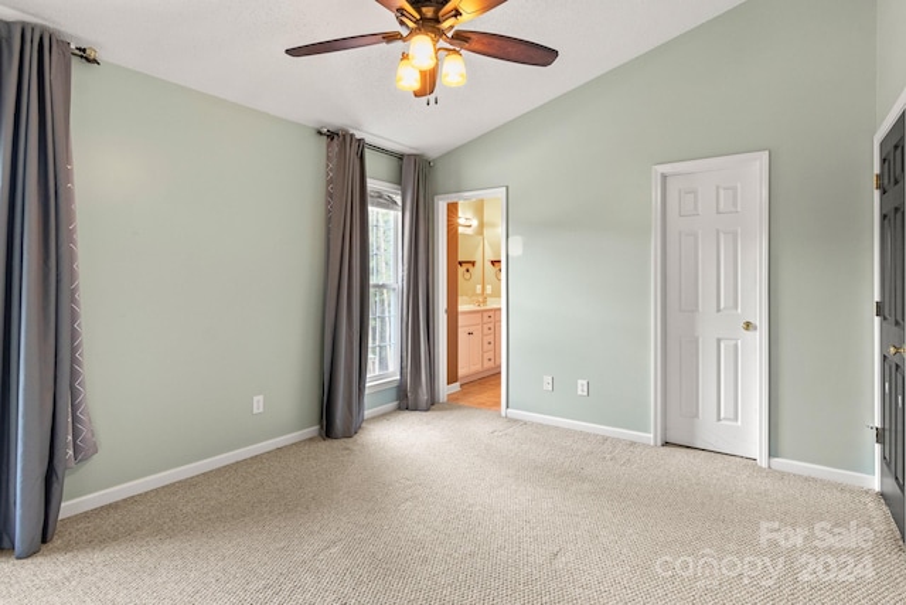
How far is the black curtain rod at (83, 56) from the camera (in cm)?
260.2
